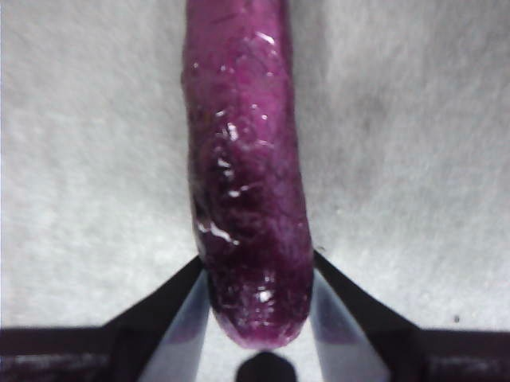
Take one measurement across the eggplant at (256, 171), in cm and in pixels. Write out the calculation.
Actual size ≈ 3.2 cm
Edge pixels: (189, 178), (298, 167)
Apparent size = √((298 - 189)² + (178 - 167)²) = 110 px
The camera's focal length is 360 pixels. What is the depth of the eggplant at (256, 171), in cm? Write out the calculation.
Distance = focal length · actual size / apparent size = 360 · 3.2 / 110 = 10.5 cm
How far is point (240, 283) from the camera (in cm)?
10.2
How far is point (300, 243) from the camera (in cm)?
10.5
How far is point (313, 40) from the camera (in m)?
0.126
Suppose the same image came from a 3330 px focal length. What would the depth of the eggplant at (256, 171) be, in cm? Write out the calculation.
Distance = focal length · actual size / apparent size = 3330 · 3.2 / 110 = 96.9 cm
